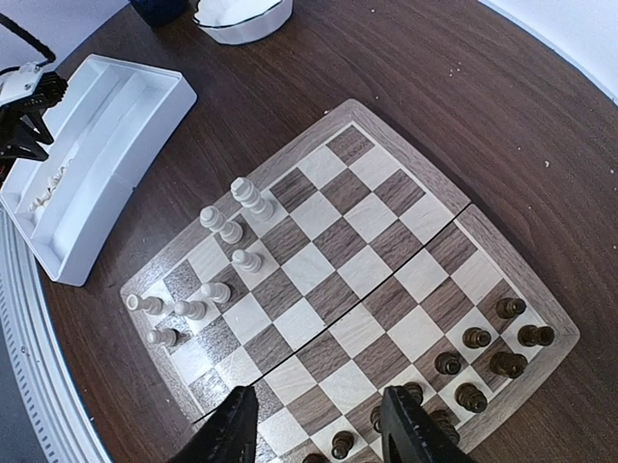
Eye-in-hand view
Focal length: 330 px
Length of the straight line joining pixel 424,195 and the checked wooden chessboard near 372,275? approx. 7.4 cm
Estimate the camera's range to the checked wooden chessboard near 372,275. approx. 23.3 cm
distance camera pixel 425,404 approx. 19.8 cm
does pixel 439,197 exceed 10 cm in distance from the camera
Return a boolean. true
Please tell me the depth of pixel 424,195 as seen from the camera. approx. 24.3 cm
Estimate depth: pixel 184,425. approx. 24.6 cm
